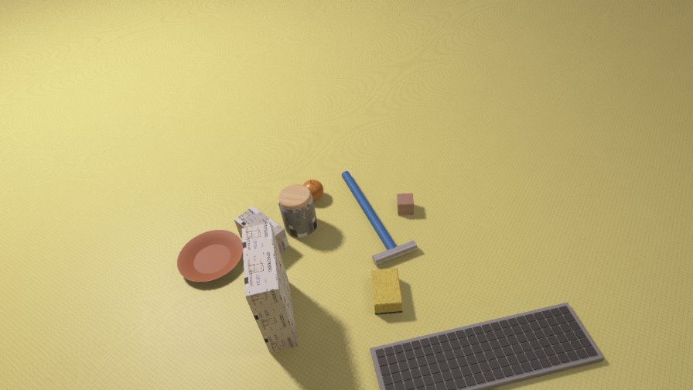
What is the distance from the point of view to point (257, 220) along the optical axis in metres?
1.13

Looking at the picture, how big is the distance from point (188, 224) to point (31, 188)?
60.2cm

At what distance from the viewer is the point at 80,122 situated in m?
1.69

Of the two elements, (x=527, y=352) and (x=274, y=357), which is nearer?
(x=527, y=352)

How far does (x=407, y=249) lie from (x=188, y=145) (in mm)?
867

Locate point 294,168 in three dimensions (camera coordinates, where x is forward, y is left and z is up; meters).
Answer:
(1.380, 0.161, 0.082)

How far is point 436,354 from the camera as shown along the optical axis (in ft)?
2.94

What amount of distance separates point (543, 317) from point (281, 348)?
0.55 meters

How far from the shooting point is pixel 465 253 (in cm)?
108.7

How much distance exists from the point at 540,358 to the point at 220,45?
184.8 centimetres

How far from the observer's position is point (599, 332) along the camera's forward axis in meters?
0.91

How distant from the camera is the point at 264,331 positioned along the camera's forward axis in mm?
888

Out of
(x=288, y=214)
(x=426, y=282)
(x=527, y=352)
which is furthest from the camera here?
(x=288, y=214)

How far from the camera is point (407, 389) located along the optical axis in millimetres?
848

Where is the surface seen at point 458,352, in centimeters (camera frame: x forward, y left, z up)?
(89.1, -22.3, -31.4)

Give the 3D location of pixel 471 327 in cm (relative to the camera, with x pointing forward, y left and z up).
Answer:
(92.7, -25.9, -27.5)

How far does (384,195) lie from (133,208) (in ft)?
2.41

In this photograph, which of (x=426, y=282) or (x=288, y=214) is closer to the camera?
(x=426, y=282)

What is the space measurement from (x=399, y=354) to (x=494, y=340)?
0.641 ft

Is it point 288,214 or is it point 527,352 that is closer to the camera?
point 527,352

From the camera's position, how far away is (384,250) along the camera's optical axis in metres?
1.12

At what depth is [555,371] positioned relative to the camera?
2.804ft

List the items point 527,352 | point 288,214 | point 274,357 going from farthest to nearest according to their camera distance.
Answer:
point 288,214 > point 274,357 > point 527,352
